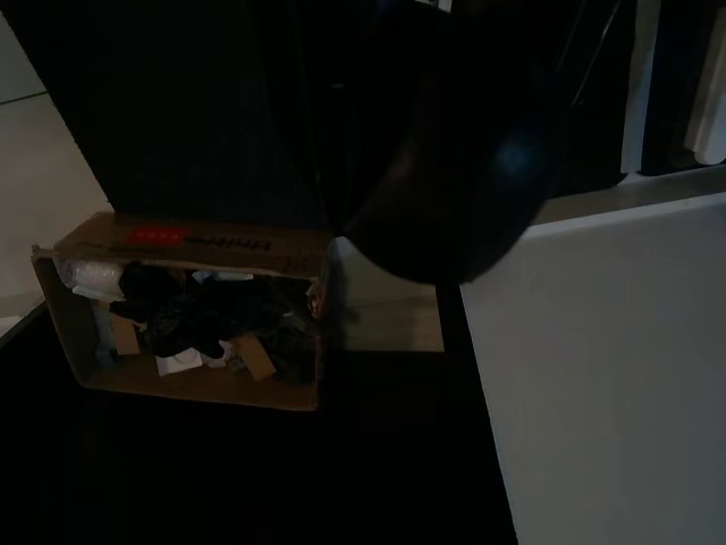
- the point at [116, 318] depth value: 751 mm
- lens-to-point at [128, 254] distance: 676 mm
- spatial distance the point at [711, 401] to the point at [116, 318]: 813 mm
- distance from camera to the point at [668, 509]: 330 mm
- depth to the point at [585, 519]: 332 mm
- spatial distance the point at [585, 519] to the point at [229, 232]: 630 mm
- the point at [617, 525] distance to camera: 326 mm
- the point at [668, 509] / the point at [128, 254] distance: 712 mm
